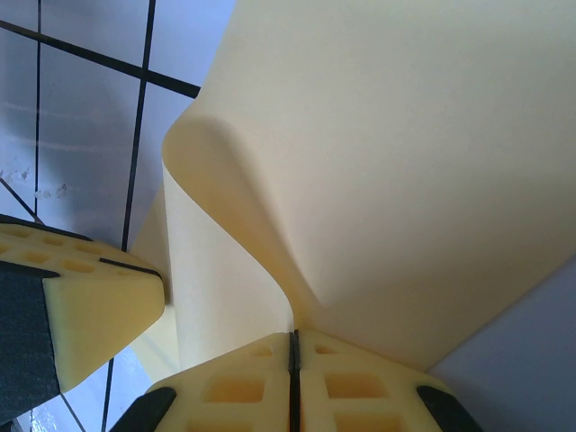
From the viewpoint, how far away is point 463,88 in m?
0.06

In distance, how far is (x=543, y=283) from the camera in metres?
0.06

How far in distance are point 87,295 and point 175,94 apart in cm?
6.8

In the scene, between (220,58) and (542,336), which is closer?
(542,336)

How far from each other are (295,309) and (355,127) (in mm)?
48

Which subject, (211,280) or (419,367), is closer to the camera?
(419,367)

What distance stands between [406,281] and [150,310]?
0.293 ft

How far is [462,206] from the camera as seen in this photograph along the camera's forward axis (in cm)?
6.7

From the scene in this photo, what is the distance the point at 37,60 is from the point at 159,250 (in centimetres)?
13.5

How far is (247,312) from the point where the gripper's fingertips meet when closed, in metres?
0.02

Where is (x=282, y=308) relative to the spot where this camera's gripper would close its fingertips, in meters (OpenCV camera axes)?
(-0.004, -0.011, 0.003)

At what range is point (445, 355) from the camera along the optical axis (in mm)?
72

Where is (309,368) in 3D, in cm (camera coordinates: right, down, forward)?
(0.4, 2.9, 7.0)

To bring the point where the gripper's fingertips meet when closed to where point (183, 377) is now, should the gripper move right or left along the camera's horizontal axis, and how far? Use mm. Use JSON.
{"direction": "left", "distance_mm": 22}

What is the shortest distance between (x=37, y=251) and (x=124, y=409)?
97 millimetres

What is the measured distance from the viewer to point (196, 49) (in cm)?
10.7

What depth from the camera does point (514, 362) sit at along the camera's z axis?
2.54 inches

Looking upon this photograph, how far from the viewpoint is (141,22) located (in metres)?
0.12

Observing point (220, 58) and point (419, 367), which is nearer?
point (419, 367)

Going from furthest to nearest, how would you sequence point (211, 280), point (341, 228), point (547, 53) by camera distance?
1. point (211, 280)
2. point (341, 228)
3. point (547, 53)

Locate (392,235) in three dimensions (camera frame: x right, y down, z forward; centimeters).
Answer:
(2.2, 0.3, 7.6)

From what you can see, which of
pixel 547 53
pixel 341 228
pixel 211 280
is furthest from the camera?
pixel 211 280

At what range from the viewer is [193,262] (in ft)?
0.38

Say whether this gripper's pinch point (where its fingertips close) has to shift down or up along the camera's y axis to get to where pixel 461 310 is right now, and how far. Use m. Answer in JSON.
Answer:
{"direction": "up", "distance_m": 0.017}

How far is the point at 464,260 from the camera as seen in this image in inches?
2.66

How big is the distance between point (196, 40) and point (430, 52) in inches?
2.80

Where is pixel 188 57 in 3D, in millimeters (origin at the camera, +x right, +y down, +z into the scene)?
(-31, -51, 110)
